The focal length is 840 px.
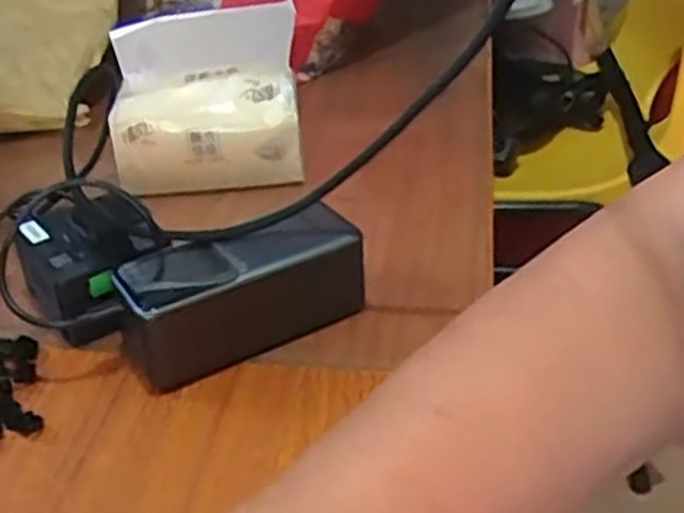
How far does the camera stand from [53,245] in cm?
46.6

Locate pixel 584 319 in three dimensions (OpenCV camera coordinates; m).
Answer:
(0.081, 0.021, 0.297)

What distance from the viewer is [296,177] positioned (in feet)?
1.98

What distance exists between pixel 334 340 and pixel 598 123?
0.76 m

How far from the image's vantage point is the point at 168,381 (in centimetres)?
42.4

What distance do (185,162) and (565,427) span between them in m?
0.37

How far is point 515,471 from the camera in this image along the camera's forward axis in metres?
0.28

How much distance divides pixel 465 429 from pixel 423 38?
0.65 metres

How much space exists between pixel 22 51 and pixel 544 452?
587 mm

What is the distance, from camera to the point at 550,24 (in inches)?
47.32

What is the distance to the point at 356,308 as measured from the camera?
0.47 m

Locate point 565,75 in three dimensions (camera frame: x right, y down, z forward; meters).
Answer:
(0.296, -0.244, 1.153)

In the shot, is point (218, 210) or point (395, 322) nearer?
point (395, 322)

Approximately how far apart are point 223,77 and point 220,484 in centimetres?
31.2

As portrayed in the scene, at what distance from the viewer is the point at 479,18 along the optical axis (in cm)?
91.2

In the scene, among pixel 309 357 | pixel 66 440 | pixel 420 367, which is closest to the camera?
pixel 420 367

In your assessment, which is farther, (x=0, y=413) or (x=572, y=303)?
(x=0, y=413)

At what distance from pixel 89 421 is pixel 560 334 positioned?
236 mm

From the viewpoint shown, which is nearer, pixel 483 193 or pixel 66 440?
pixel 66 440

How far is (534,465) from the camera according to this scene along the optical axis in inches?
11.23

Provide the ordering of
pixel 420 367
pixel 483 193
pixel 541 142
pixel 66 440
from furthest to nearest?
pixel 541 142
pixel 483 193
pixel 66 440
pixel 420 367

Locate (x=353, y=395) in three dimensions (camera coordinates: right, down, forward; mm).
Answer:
(5, 67, 418)

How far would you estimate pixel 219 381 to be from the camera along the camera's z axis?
0.43 m
